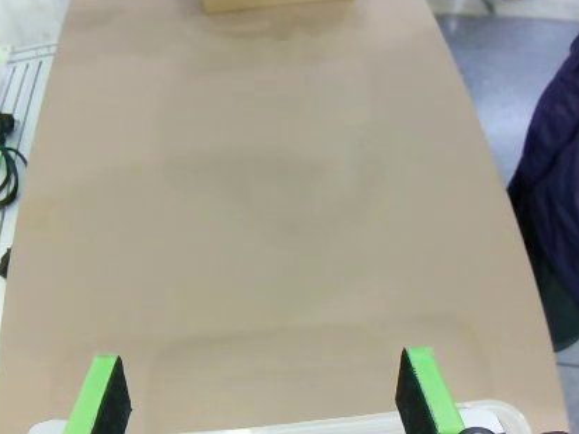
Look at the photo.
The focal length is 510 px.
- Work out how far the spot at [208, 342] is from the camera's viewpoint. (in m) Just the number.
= 0.498
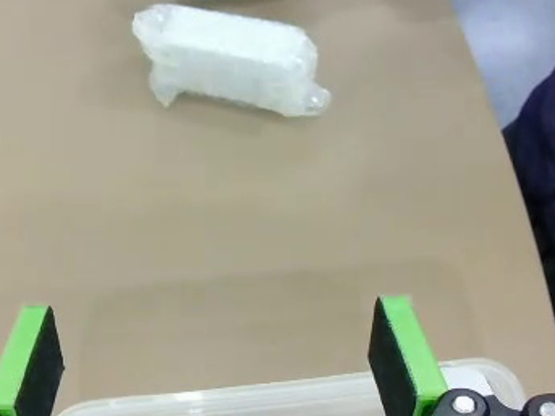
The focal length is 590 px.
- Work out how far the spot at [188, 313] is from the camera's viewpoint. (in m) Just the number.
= 0.498
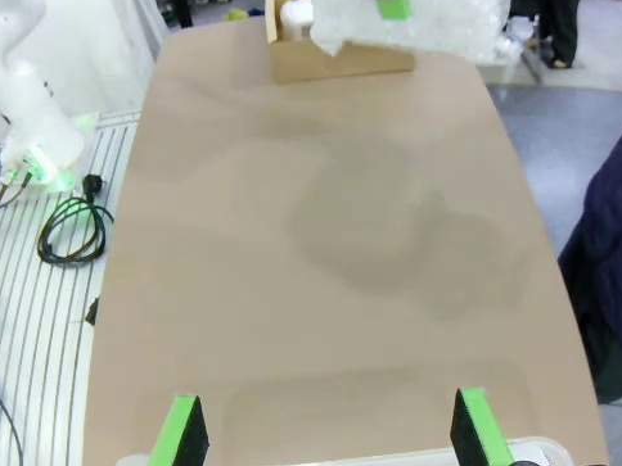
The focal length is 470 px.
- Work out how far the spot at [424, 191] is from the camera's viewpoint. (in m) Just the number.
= 0.626
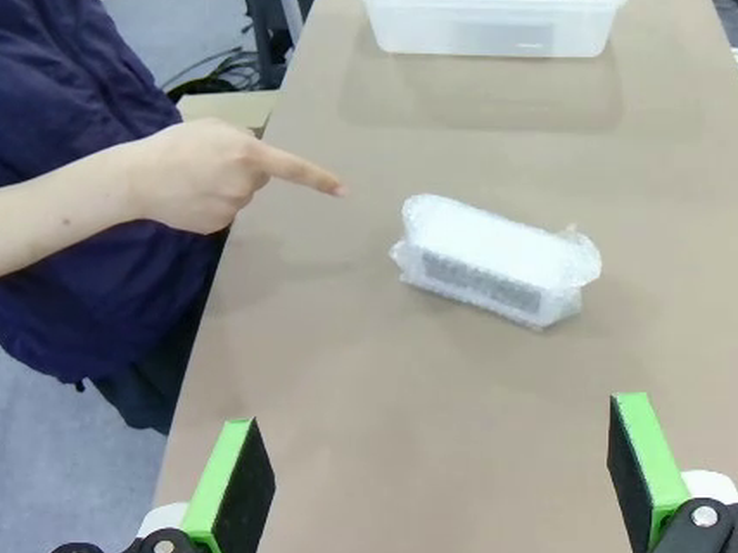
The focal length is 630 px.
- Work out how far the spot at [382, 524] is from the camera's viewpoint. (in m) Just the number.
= 0.474
